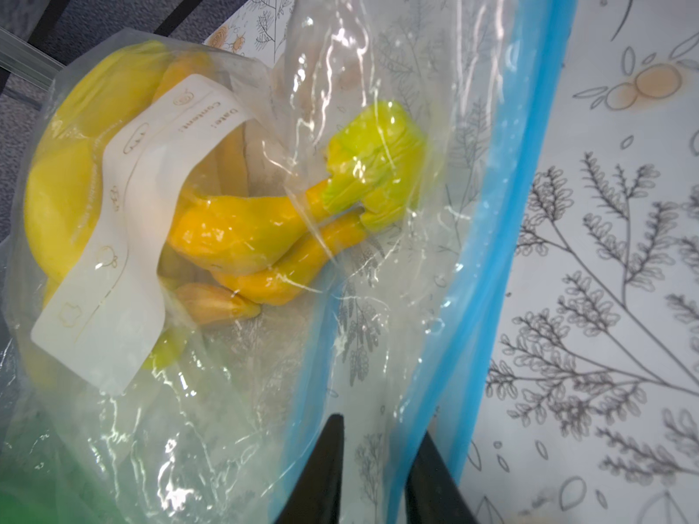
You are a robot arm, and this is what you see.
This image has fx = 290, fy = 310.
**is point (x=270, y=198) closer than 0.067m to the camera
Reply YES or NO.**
NO.

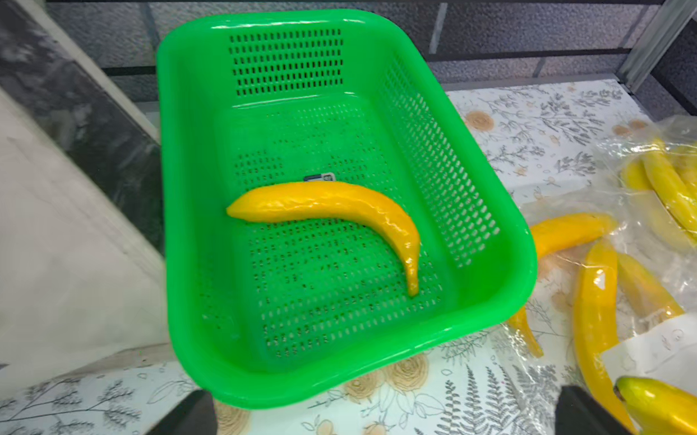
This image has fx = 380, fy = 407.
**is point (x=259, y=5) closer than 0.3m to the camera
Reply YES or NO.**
NO.

